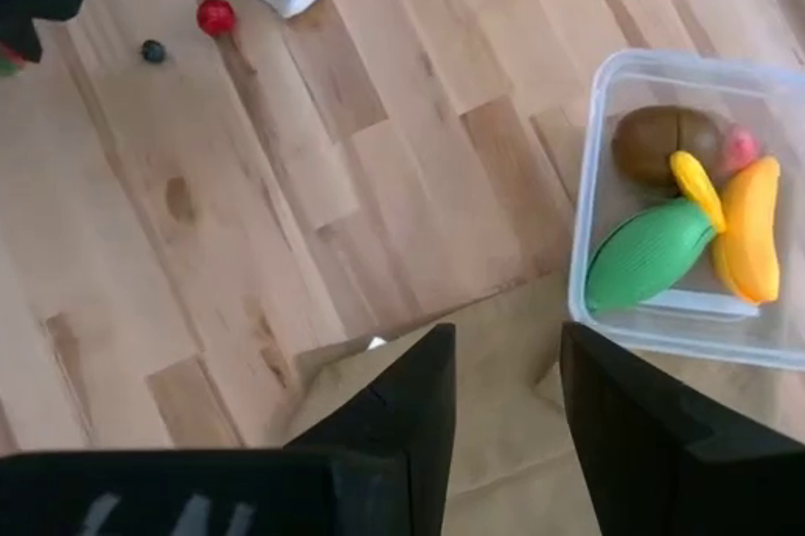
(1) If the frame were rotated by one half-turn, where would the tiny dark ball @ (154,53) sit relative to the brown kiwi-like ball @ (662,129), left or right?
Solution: right
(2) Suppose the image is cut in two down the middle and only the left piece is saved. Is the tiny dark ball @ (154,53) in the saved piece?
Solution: yes
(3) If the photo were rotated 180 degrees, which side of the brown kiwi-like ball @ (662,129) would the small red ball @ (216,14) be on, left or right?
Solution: right
